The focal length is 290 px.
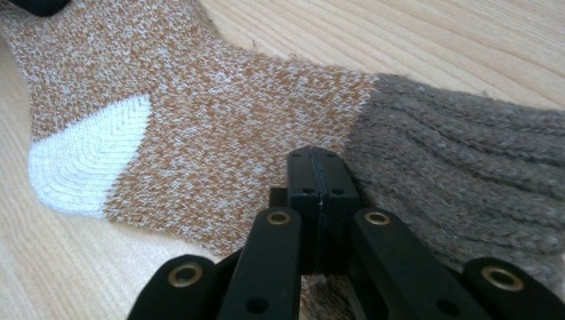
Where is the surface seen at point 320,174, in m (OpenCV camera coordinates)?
(0.012, 0.004, 0.088)

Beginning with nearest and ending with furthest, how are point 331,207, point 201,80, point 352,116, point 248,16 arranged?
point 331,207 → point 352,116 → point 201,80 → point 248,16

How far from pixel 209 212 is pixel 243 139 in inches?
1.32

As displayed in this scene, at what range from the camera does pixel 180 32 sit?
0.158 metres

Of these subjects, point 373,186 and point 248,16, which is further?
point 248,16

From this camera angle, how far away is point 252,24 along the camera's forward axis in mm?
167

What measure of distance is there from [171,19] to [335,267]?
0.156 meters

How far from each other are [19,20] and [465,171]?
25.0cm

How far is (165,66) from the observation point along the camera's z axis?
148 mm

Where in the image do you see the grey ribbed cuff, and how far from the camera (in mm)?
(467, 174), 96 mm

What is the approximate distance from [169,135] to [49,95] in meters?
0.084

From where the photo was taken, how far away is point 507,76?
0.446 feet

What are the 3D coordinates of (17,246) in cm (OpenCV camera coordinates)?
(-11.7, 3.8, 12.8)

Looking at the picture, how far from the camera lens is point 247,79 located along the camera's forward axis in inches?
5.40

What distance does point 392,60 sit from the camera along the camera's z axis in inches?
5.77

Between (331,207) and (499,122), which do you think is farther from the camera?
(499,122)

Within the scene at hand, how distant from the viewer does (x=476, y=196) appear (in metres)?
0.093

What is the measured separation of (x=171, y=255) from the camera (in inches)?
3.90
